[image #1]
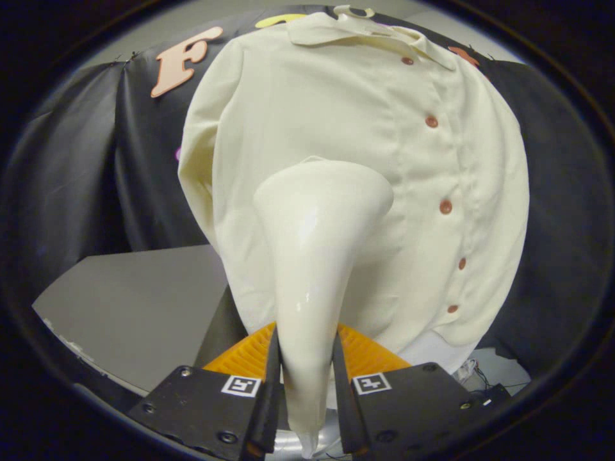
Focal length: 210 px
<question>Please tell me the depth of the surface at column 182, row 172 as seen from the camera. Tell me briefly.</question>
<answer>Depth: 6.4 inches.</answer>
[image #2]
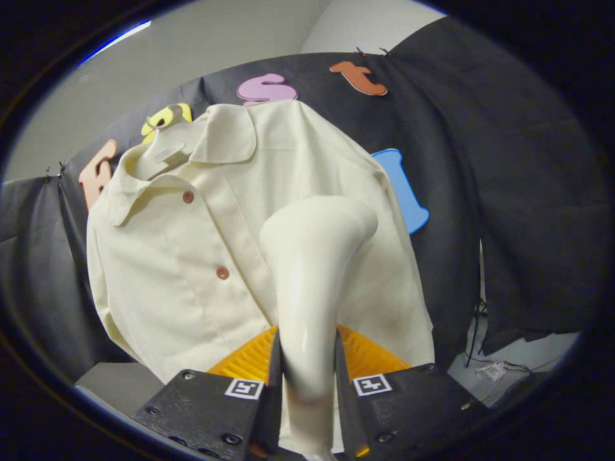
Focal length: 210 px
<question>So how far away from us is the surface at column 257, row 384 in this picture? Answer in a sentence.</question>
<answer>Its depth is about 2.4 inches.</answer>
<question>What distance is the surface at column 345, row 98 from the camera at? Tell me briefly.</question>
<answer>Roughly 24.9 inches.</answer>
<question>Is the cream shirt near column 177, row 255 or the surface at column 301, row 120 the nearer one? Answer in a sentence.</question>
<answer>The cream shirt near column 177, row 255 is closer to the camera.</answer>
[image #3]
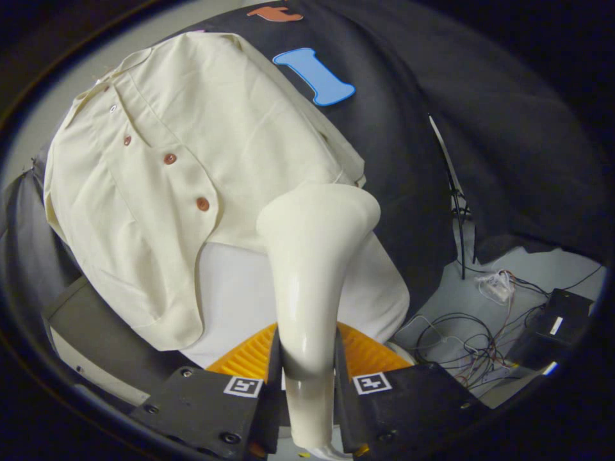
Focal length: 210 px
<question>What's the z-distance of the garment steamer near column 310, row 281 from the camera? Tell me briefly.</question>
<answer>Estimated at 4.6 inches.</answer>
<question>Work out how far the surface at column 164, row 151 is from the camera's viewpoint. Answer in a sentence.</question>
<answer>Its depth is about 8.3 inches.</answer>
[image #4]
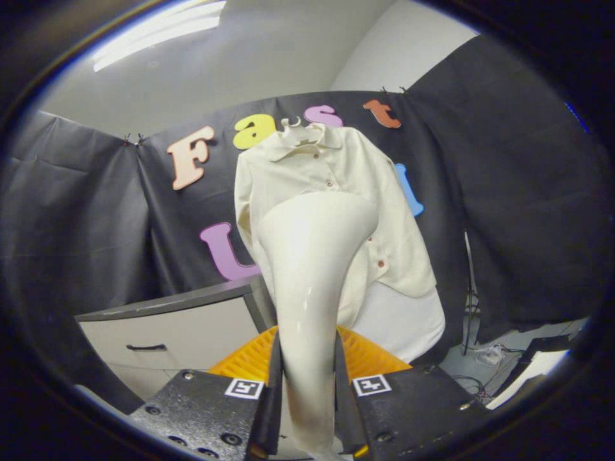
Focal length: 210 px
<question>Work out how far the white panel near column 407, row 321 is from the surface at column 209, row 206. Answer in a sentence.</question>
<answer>That's roughly 32.7 inches.</answer>
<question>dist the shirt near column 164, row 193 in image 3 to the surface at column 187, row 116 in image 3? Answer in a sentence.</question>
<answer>That's roughly 4.8 inches.</answer>
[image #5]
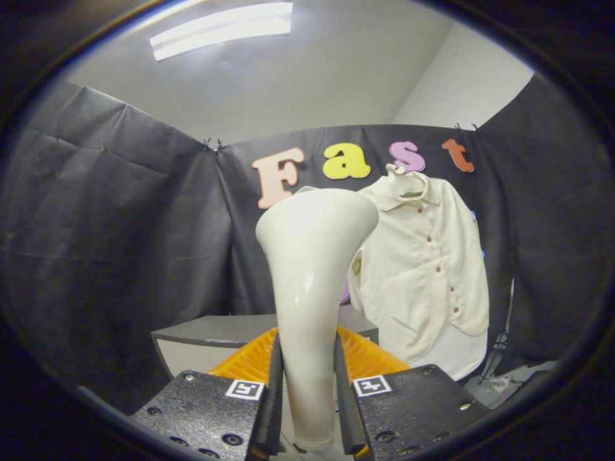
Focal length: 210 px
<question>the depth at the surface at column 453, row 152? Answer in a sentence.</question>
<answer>The surface at column 453, row 152 sits about 39.3 inches away.</answer>
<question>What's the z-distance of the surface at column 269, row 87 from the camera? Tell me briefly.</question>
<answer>Approximately 67.4 inches.</answer>
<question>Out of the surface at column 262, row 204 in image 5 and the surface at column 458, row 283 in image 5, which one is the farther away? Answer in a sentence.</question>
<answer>That would be the surface at column 262, row 204 in image 5.</answer>
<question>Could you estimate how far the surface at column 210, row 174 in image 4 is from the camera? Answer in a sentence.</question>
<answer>The depth is 31.8 inches.</answer>
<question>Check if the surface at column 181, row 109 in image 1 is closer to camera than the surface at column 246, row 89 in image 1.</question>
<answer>No</answer>
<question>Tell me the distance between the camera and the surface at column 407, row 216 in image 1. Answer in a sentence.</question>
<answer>That's 6.8 inches.</answer>
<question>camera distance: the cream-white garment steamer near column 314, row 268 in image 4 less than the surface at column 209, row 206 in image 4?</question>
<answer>Yes</answer>
